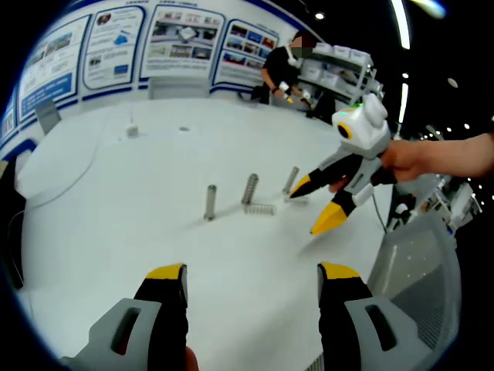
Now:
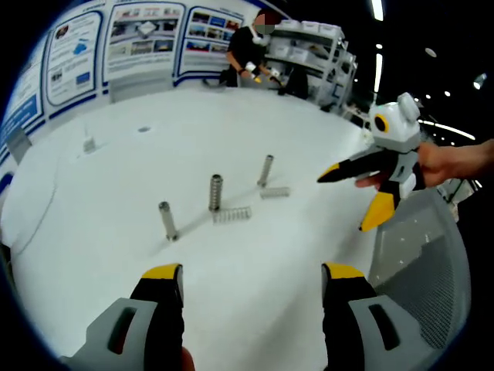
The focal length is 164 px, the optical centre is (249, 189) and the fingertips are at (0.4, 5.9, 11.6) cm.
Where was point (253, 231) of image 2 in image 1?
[276, 225]
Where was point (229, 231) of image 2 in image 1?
[256, 221]
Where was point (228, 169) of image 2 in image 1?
[259, 174]
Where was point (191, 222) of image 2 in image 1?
[224, 210]
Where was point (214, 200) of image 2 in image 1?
[248, 194]
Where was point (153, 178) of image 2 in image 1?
[192, 170]
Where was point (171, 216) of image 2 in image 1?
[215, 198]
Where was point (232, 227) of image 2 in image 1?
[259, 220]
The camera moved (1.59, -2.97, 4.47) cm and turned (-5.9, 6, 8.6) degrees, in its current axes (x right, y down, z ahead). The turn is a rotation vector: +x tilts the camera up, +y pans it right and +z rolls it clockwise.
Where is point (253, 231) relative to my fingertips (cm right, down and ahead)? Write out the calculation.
Same point in image 1: (276, 225)
Lens distortion: small
Without the rotation = (276, 225) rotated by (5.9, -6, -8.6) degrees = (262, 204)
Shift in y = 204 - 231 = -27 px
Pixels from centre = 204 - 189 = 15 px
Depth = (focal length × move down - pixels from centre × move ahead) / shift = (164 × (-2.97) - 15 × 4.47) / (-27) = (-487.08 - 67.05) / (-27) = -554.13 / (-27) = 20.5 cm
Right of the camera ≈ 0.5 cm
Down from the camera ≈ 5.4 cm
Offset = (right, down, depth) - fingertips = (0.5, 5.4, 20.5) - (0.4, 5.9, 11.6) = (0.1, -0.5, 8.9) cm
If I closed now, would that point be between the fingertips? no
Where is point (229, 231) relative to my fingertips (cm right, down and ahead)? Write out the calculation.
Same point in image 1: (256, 221)
Lens distortion: small
Without the rotation = (256, 221) rotated by (5.9, -6, -8.6) degrees = (242, 204)
Shift in y = 204 - 231 = -27 px
Pixels from centre = 204 - 189 = 15 px
Depth = (focal length × move down - pixels from centre × move ahead) / shift = (164 × (-2.97) - 15 × 4.47) / (-27) = (-487.08 - 67.05) / (-27) = -554.13 / (-27) = 20.5 cm
Right of the camera ≈ -2.6 cm
Down from the camera ≈ 5.4 cm
Offset = (right, down, depth) - fingertips = (-2.6, 5.4, 20.5) - (0.4, 5.9, 11.6) = (-3.0, -0.5, 8.9) cm
If I closed now, would that point be between the fingertips? no
